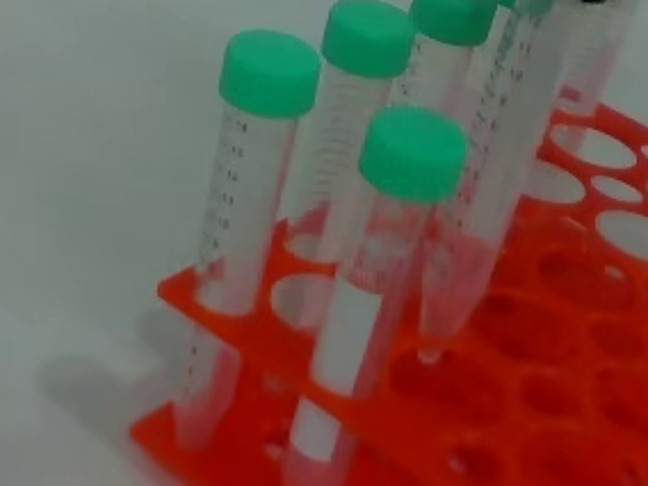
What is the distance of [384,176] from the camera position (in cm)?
27.9

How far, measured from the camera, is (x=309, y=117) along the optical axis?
329mm

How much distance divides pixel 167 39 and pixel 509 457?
0.286m

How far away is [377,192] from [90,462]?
113 mm

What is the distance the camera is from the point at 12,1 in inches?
21.03

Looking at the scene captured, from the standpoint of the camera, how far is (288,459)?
0.325 m

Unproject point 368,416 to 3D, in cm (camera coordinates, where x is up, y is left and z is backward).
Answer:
(-3.8, -1.0, -30.5)

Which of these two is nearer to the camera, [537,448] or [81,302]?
[537,448]

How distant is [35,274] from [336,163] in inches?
4.41

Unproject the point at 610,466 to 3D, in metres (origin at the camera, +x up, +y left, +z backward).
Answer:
(-0.051, -0.066, -0.319)

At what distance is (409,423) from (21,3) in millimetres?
296

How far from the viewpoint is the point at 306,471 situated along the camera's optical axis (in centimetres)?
32.2

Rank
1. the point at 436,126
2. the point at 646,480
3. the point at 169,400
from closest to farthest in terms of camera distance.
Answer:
the point at 436,126 < the point at 646,480 < the point at 169,400

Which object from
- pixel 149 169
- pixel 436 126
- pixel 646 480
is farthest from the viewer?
pixel 149 169

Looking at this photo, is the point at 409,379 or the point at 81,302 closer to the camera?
the point at 409,379

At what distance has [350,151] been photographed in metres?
0.332

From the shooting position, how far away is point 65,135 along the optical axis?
0.465 metres

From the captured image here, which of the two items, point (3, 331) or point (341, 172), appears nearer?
point (341, 172)

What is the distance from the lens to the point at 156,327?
39.5 cm

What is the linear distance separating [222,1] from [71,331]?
23.7 centimetres

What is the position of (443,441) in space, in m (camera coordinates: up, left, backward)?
(-0.044, -0.026, -0.304)

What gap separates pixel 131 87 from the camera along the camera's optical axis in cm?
50.3

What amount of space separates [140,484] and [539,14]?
14.8 cm
